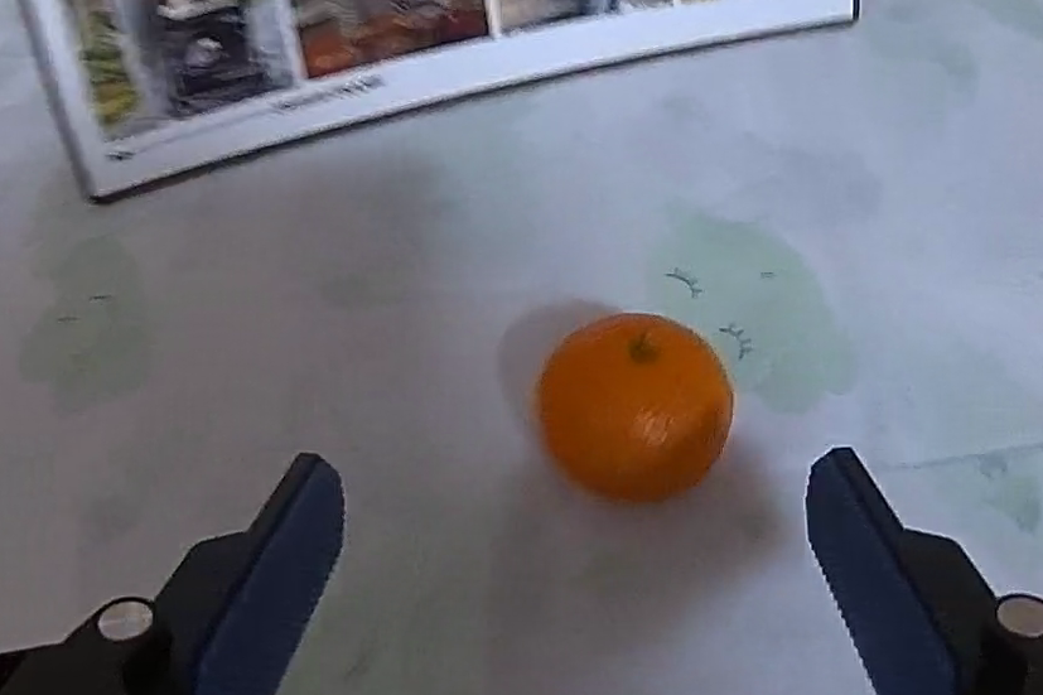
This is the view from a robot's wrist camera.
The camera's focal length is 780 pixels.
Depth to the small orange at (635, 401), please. 14.4 centimeters
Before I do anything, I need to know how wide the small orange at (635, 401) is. 3.9 centimeters
